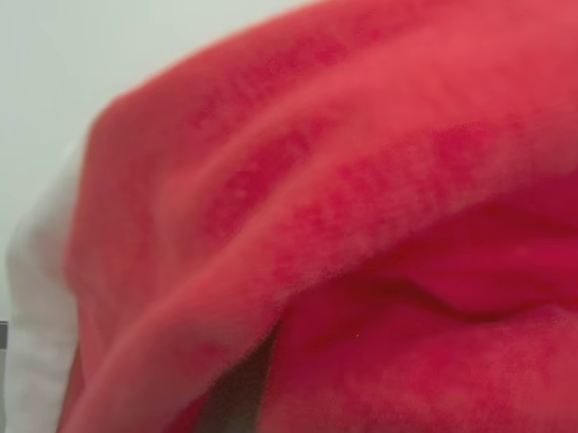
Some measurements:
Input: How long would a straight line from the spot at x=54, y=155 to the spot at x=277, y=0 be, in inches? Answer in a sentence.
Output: As the crow flies, the spot at x=54, y=155 to the spot at x=277, y=0 is 13.4 inches.
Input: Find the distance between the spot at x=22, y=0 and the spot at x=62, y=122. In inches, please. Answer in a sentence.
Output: The Euclidean distance from the spot at x=22, y=0 to the spot at x=62, y=122 measures 5.6 inches.
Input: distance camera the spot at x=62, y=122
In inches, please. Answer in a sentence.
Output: From the viewpoint of this photo, the spot at x=62, y=122 is 24.6 inches away.
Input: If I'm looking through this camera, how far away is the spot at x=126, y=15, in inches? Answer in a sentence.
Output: The camera is separated from the spot at x=126, y=15 by 22.7 inches.
